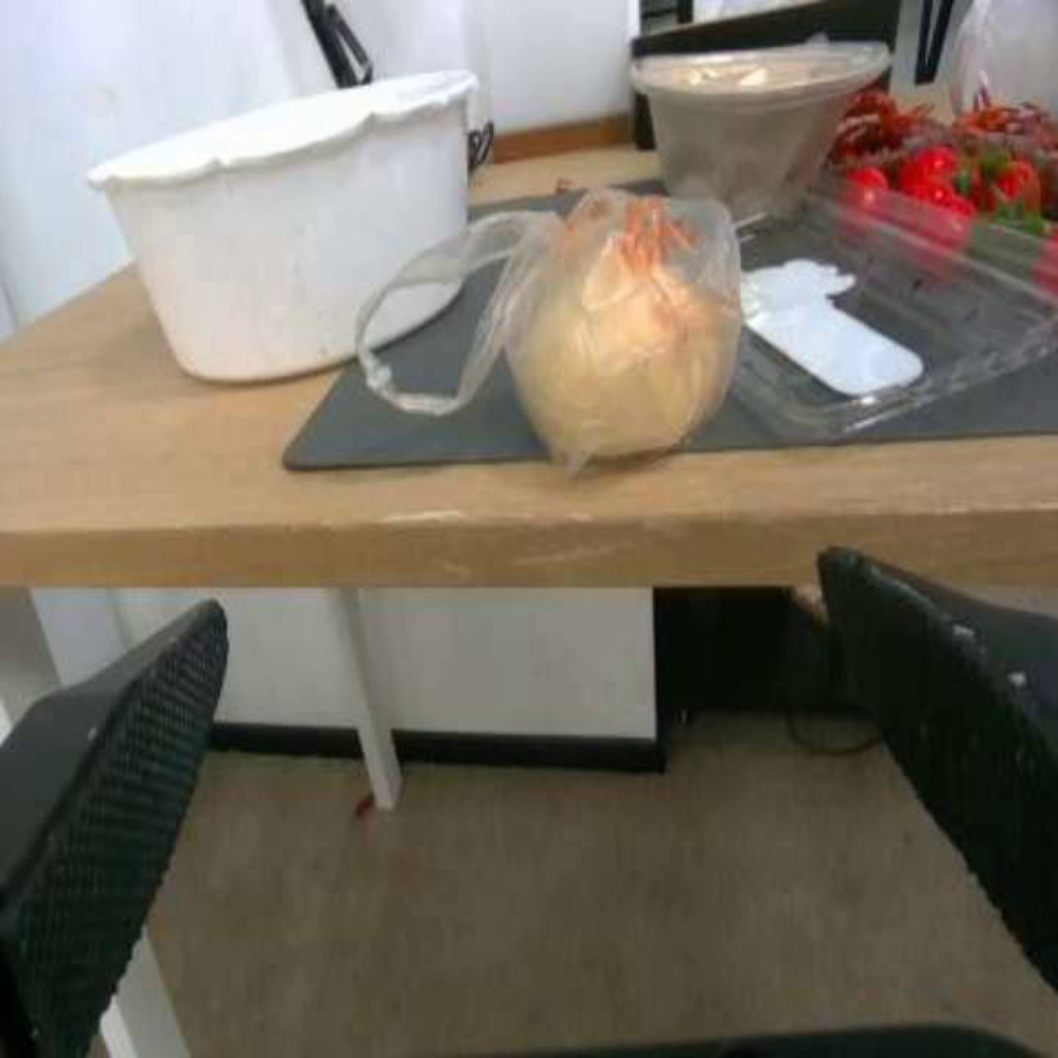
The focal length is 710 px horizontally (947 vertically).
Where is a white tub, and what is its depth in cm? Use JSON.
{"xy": [265, 218], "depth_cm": 34.5}
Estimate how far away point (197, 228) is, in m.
0.352
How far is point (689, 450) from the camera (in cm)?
26.1
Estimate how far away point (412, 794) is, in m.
1.120
